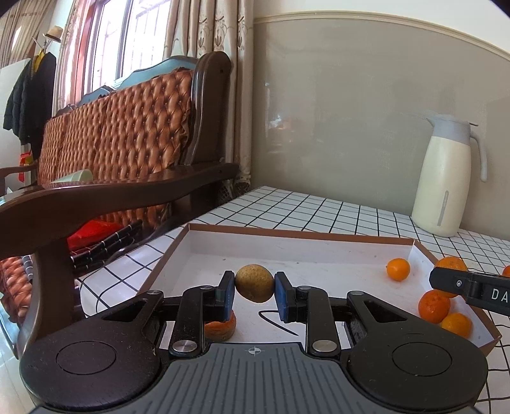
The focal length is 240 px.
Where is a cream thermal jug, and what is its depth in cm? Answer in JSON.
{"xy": [443, 186], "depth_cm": 38.7}
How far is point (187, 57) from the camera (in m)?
0.607
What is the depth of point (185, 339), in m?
0.064
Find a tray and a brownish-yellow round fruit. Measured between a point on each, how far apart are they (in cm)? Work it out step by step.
Tray: pixel (338, 263), depth: about 31.3 cm
Brownish-yellow round fruit: pixel (254, 279), depth: about 13.7 cm
Difference in the image plane: about 11.9 cm
Depth difference = 31.3 - 13.7 = 17.6 cm
Total distance = sqrt(difference in the image plane^2 + depth difference^2) = sqrt(11.9^2 + 17.6^2) = 21.2 cm
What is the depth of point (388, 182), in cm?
56.4
